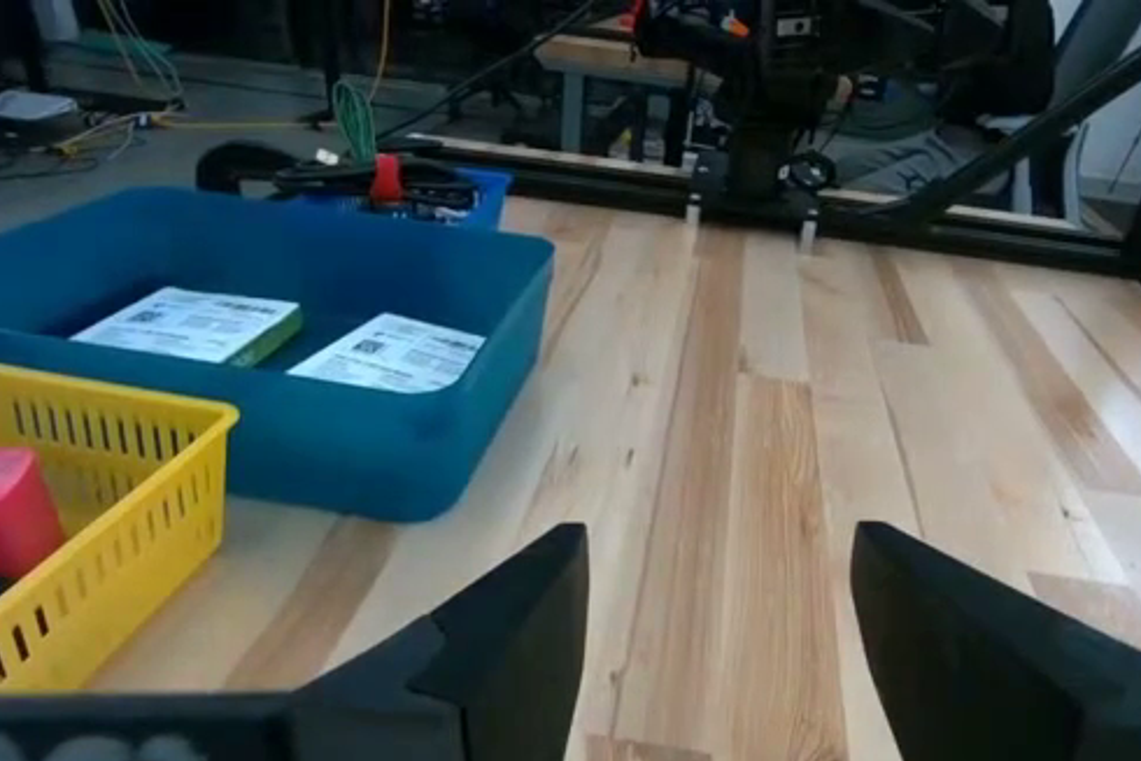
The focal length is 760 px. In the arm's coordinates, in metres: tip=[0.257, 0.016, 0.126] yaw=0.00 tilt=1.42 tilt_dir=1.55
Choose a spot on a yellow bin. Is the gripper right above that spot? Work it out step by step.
Yellow bin: pixel (129, 443)
Going straight down, the gripper lands: below the picture
Error right in the picture ≈ -0.207 m
Error up in the picture ≈ 0.165 m
Picture right, in the arm's axes = (cos(yaw), sin(yaw)) = (cos(0.00), sin(0.00)) = (1.000, 0.000)
Picture up, in the arm's axes = (-sin(yaw), cos(yaw)) = (0.000, 1.000)
Move = error right * picture right + error up * picture up = -0.207 * (1.000, 0.000) + 0.165 * (0.000, 1.000) = (-0.207, 0.165) m
New position = tip + move = (0.257, 0.016) + (-0.207, 0.165) = (0.050, 0.181) m
Length of the move = sqrt((-0.207)^2 + 0.165^2) = 0.265 m
Lined up (within 0.02 m)? 0.265 >= 0.02, so no
